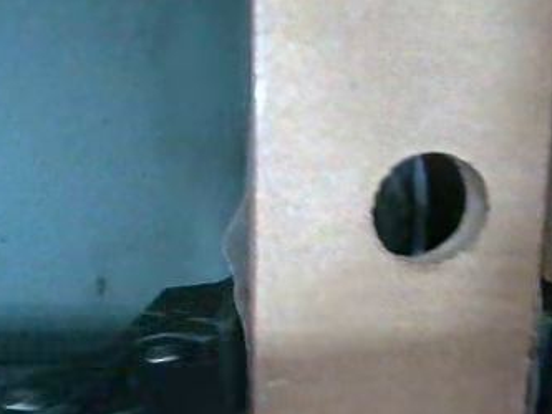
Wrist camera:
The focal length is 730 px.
camera-to-pixel x=110, y=173 distance (centimeters): 26.3
pixel x=73, y=83 depth (from camera) (centimeters): 25.5
pixel x=310, y=106 camera distance (centimeters): 11.7
viewer distance to pixel x=315, y=227 (centimeters): 11.9
line length pixel x=63, y=315 to pixel x=315, y=227 (centimeters): 17.7
